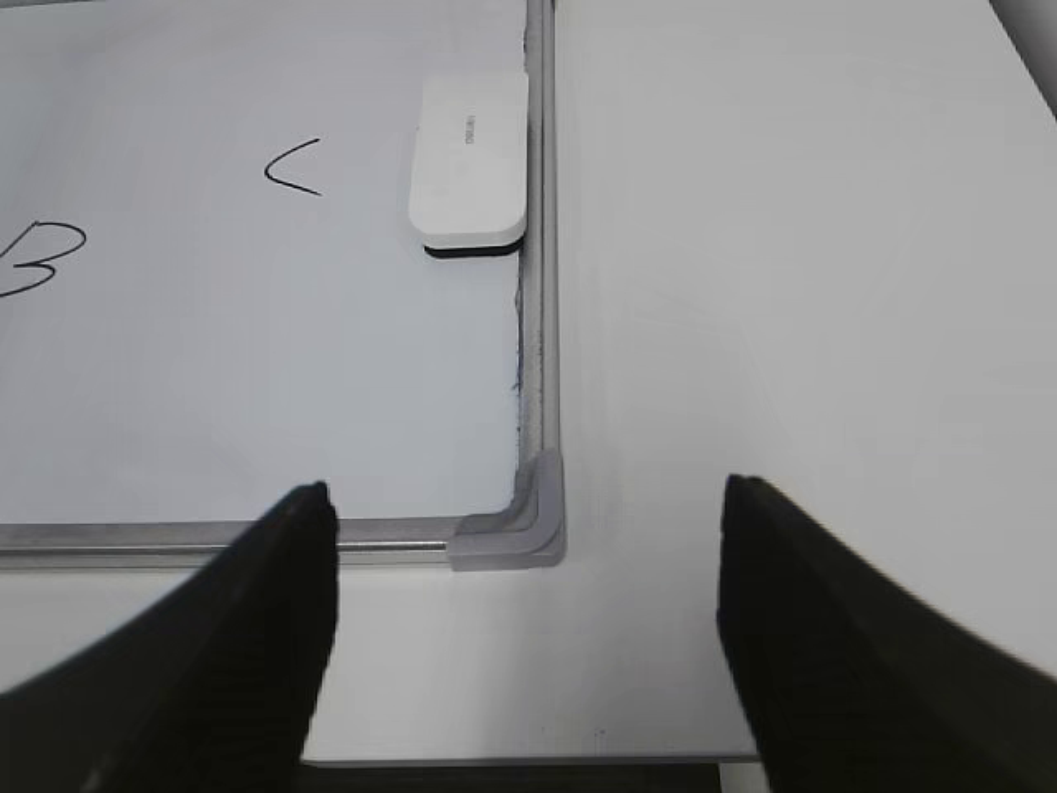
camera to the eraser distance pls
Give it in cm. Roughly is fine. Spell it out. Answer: Forty-two centimetres.
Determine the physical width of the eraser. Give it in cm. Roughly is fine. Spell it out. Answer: Six centimetres.
